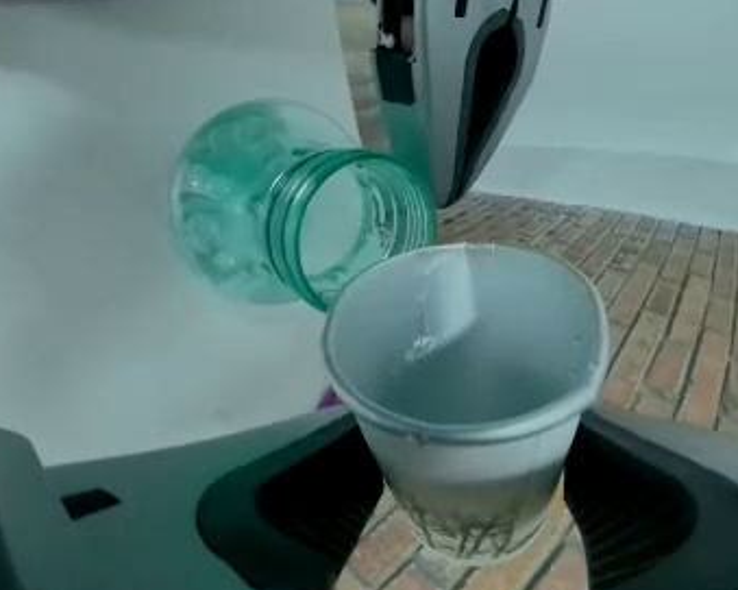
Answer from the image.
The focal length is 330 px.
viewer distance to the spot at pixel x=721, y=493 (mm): 31
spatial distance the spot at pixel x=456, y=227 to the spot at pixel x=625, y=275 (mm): 548
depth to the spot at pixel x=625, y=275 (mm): 567
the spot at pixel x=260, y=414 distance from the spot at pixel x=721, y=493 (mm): 409
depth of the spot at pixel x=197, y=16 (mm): 226
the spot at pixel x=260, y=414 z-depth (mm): 385
